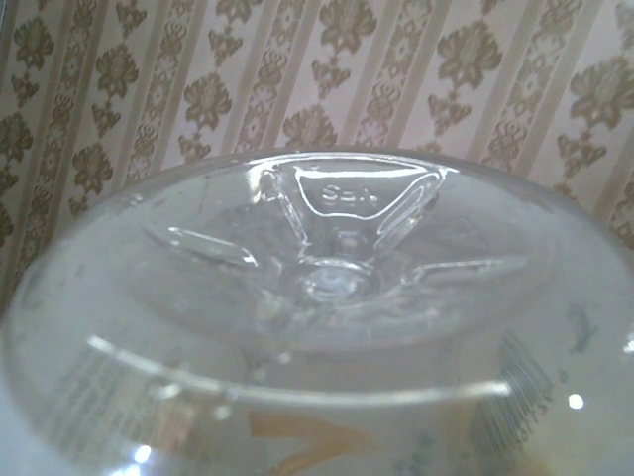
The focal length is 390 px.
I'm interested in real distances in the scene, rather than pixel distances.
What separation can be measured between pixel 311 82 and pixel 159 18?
0.739ft

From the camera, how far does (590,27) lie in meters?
0.388

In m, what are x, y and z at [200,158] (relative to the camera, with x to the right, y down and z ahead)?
(-0.154, -0.103, 0.499)

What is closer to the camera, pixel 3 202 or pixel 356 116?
pixel 356 116

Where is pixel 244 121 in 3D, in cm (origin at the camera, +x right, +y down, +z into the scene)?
(-9.4, -14.5, 48.2)

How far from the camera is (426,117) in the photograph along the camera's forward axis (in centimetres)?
43.2

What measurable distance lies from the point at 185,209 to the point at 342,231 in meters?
0.079

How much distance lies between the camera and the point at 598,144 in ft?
1.296

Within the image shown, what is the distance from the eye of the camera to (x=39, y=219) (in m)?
0.561

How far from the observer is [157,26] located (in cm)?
49.9

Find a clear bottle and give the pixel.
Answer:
(327, 328)

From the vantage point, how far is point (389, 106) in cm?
44.1

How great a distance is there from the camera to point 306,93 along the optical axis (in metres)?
0.461

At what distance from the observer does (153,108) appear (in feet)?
1.667

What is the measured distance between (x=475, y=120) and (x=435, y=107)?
0.151ft

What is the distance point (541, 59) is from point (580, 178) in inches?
5.20

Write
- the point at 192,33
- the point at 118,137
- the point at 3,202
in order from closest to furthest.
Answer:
the point at 192,33, the point at 118,137, the point at 3,202

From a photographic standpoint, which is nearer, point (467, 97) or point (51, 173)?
point (467, 97)
